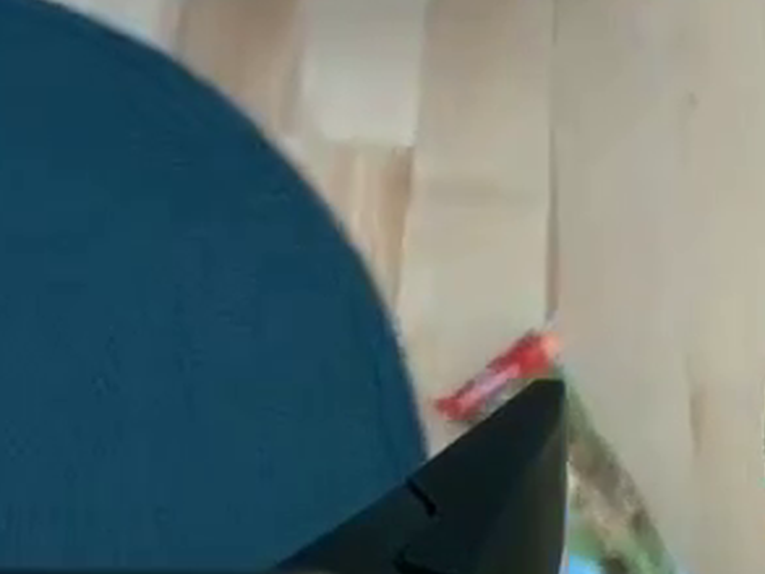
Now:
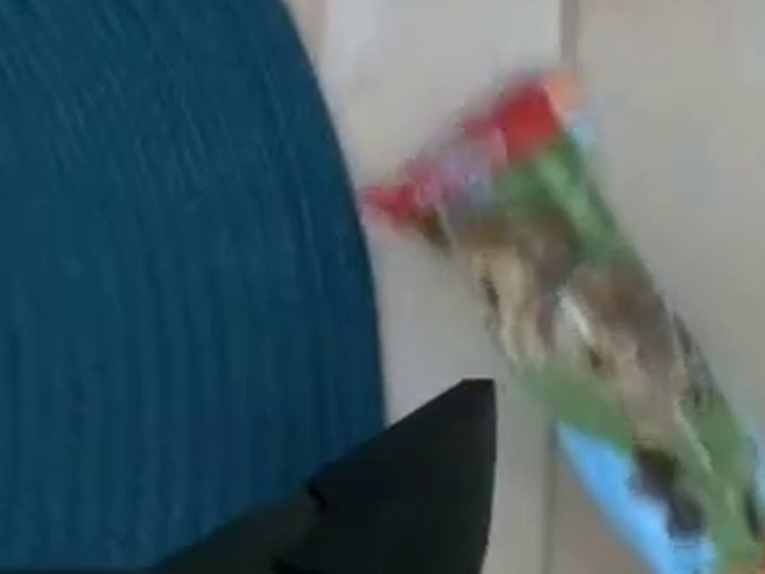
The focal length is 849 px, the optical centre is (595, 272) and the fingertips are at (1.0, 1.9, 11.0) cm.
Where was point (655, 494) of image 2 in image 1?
out of view
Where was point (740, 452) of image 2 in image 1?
[665, 562]
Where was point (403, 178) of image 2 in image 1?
[452, 394]
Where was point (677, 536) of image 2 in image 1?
out of view
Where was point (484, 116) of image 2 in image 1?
[503, 356]
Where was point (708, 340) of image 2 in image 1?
[644, 492]
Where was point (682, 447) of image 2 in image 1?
[632, 555]
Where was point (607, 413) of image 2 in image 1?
[585, 536]
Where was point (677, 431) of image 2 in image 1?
[628, 545]
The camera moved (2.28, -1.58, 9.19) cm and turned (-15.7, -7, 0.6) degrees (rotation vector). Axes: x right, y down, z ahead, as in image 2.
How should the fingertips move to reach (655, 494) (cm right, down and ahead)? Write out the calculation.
Match in image 1: out of view, so can't triangulate
Estimated depth ≈ 13.2 cm
Right of the camera = (x − centre x) × depth ÷ focal length = (655 − 595) × 13.2 ÷ 849 = 0.9 cm
Down from the camera = (y − centre y) × depth ÷ focal length = (494 − 272) × 13.2 ÷ 849 = 3.5 cm
From the fingertips = (right, down, depth) − fingertips = (0.9, 3.5, 13.2) − (1.0, 1.9, 11.0) = (-0.1, 1.6, 2.2) cm
Would closing now pinch that exact spot? no
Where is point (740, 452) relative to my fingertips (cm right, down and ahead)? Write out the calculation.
Match in image 1: (665, 562)
Lens distortion: small
Corrected for the turn = (665, 562) rotated by (15.7, 7, -0.6) degrees = (767, 320)
Parallax in y = 320 − 452 = -132 px
Pixels from centre = 320 − 272 = 48 px
Depth = (focal length × move down − pixels from centre × move ahead) ÷ parallax = (849 × (-1.58) − 48 × 9.19) ÷ (-132) = (-1341.42 − 441.12) ÷ (-132) = -1782.54 ÷ (-132) = 13.5 cm
Right of the camera = (x − centre x) × depth ÷ focal length = (740 − 595) × 13.5 ÷ 849 = 2.3 cm
Down from the camera = (y − centre y) × depth ÷ focal length = (452 − 272) × 13.5 ÷ 849 = 2.9 cm
From the fingertips = (right, down, depth) − fingertips = (2.3, 2.9, 13.5) − (1.0, 1.9, 11.0) = (1.3, 1.0, 2.5) cm
Would closing now pinch that exact spot? no
